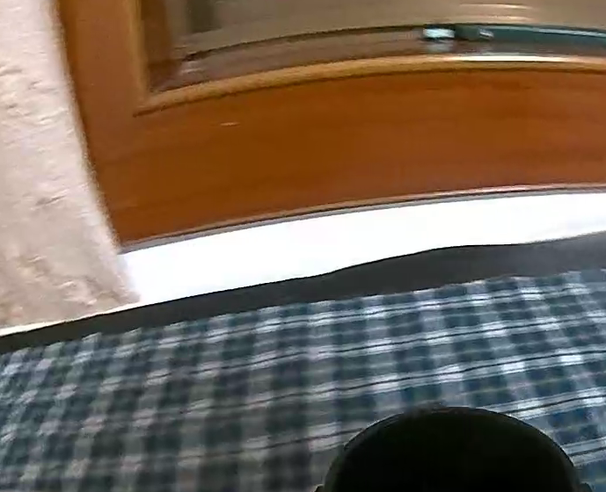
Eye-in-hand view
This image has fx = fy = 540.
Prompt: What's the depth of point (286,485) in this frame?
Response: approx. 248 millimetres

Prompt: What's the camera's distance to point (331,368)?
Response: approx. 325 millimetres

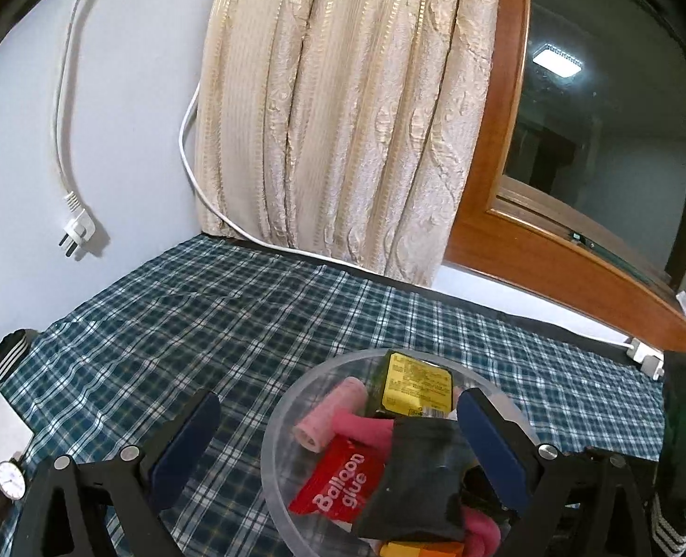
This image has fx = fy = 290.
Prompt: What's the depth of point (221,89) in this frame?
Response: approx. 331 millimetres

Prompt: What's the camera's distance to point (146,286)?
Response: approx. 325 millimetres

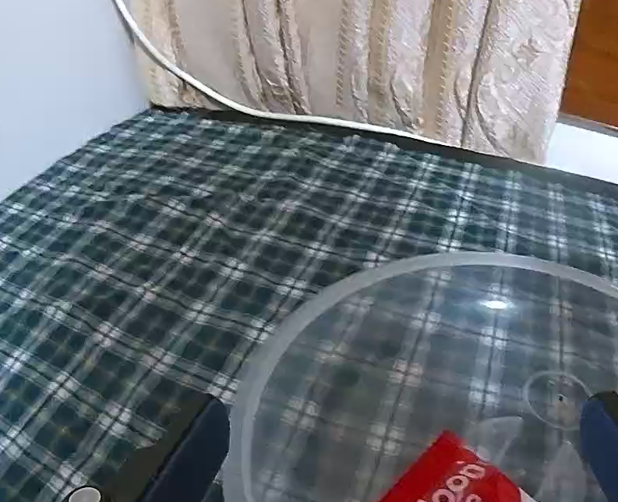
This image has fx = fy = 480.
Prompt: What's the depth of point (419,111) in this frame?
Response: approx. 446 millimetres

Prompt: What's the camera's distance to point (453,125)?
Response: approx. 444 millimetres

